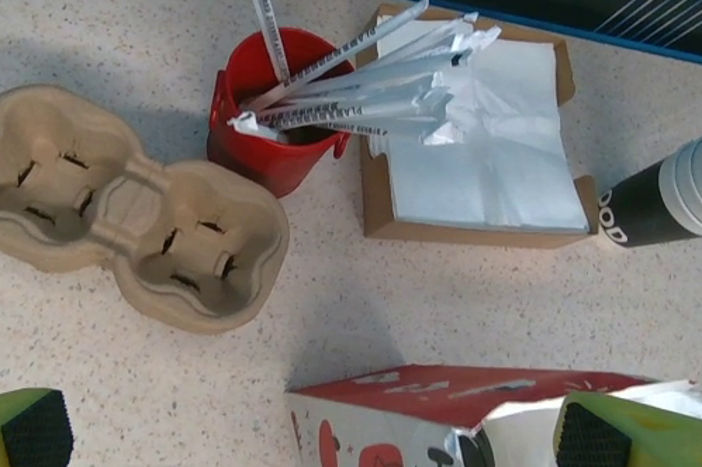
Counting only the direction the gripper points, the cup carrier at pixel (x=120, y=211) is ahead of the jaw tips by 0.242 m.
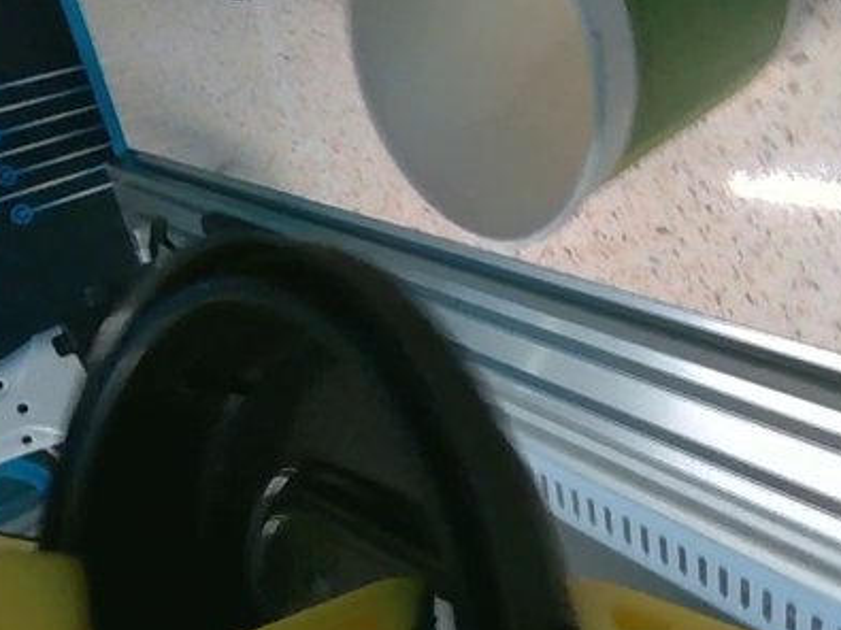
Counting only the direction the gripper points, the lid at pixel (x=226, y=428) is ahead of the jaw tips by 0.040 m.
